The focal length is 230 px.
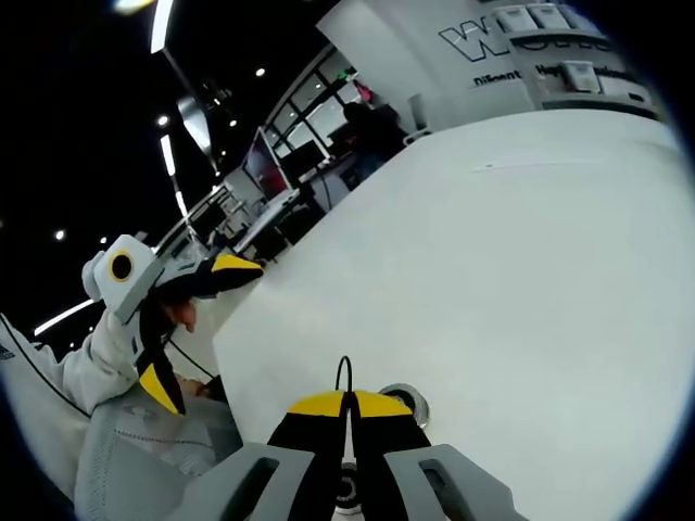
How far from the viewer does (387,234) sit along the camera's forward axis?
1.223 ft

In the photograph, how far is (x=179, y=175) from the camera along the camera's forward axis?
10.379 feet

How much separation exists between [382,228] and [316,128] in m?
4.15

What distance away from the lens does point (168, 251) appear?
4275 millimetres

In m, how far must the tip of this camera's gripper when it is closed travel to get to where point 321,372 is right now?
0.11

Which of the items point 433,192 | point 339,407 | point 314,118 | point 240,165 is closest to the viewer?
point 339,407

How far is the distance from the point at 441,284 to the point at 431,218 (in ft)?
0.49

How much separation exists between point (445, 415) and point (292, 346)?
0.706 feet

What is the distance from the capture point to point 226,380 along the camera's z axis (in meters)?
0.32

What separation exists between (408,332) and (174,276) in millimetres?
234

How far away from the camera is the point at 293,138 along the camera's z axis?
3927mm

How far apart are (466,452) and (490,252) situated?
0.636 feet

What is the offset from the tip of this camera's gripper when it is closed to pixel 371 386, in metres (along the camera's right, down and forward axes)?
(0.015, 0.033, 0.056)

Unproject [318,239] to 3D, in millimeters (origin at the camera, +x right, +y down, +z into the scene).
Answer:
(-78, -93, 557)

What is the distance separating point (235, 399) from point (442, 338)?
0.947 ft

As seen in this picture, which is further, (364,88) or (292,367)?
(364,88)

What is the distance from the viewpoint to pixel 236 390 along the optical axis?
284 millimetres

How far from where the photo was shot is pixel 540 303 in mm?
139

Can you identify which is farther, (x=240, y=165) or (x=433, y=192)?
(x=240, y=165)

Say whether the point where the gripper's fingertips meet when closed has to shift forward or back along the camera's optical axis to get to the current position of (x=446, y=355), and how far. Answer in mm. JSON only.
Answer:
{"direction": "forward", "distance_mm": 39}

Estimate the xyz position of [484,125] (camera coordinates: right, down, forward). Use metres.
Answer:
(0.500, -0.565, 0.604)

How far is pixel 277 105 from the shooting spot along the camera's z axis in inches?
130.09

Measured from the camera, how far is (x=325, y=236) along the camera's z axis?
544 millimetres

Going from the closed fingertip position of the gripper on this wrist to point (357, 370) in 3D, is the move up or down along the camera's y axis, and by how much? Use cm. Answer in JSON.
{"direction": "down", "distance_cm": 2.6}

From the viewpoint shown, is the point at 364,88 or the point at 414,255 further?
the point at 364,88

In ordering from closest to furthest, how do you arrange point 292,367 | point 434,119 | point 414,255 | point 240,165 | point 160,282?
point 160,282 → point 292,367 → point 414,255 → point 434,119 → point 240,165

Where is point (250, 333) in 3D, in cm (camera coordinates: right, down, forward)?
(-18.6, 10.5, 39.1)
